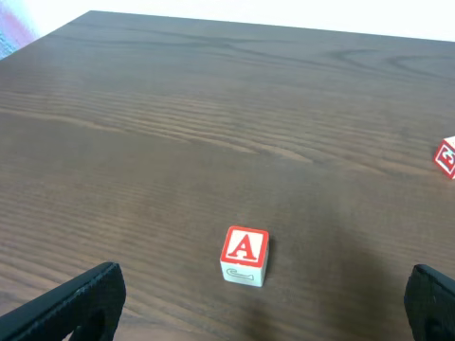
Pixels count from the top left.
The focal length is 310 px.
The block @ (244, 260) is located 121 millimetres from the end effector's fingertips.
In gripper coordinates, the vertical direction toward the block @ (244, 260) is down.
